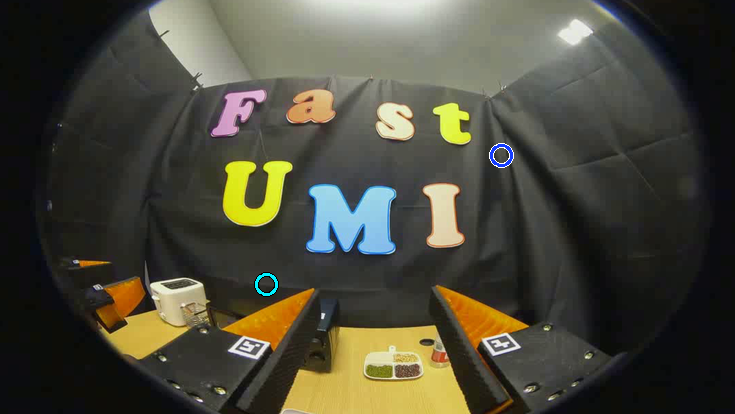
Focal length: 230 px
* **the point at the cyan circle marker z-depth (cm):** 75.8
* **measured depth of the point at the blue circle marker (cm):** 87.6
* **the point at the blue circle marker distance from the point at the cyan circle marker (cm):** 121.1
